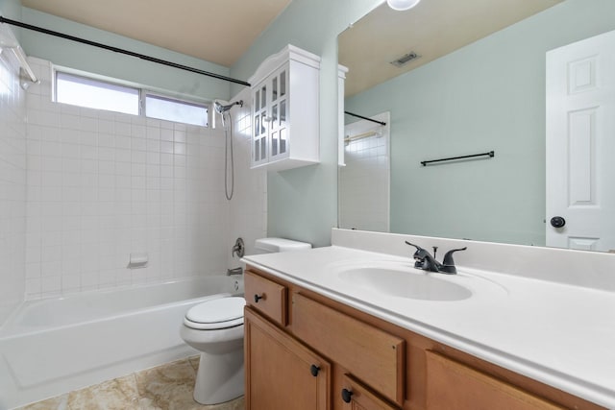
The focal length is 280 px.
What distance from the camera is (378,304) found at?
25.3 inches

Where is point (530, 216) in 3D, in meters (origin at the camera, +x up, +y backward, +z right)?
(-0.04, -0.89, 0.71)

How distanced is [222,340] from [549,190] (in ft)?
4.99

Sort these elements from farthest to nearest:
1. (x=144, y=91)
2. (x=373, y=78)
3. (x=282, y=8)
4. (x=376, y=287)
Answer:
(x=144, y=91) > (x=282, y=8) > (x=373, y=78) > (x=376, y=287)

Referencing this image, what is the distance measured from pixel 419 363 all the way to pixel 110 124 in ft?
8.99

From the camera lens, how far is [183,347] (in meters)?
1.96

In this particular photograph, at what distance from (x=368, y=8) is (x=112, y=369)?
99.1 inches

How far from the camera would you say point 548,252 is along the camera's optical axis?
82cm

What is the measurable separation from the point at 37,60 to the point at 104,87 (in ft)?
1.41

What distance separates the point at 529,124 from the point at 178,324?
2.20 meters

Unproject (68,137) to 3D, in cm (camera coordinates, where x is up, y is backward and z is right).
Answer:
(52, -216, -184)

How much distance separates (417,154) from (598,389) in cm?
99

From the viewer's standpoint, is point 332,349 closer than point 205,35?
Yes

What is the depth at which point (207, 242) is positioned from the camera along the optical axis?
9.18 ft

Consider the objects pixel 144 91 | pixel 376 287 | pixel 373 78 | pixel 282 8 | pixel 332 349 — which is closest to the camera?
pixel 332 349

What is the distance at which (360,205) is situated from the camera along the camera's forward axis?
1454 mm

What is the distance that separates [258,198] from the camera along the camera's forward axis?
93.4 inches

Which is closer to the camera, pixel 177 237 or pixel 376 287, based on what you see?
pixel 376 287

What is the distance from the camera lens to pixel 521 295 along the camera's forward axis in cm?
70

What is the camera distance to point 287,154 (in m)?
1.59

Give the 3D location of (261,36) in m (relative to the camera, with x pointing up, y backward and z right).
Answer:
(1.38, -2.30, -0.37)

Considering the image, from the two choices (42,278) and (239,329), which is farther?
(42,278)

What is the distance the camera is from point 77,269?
2.18m
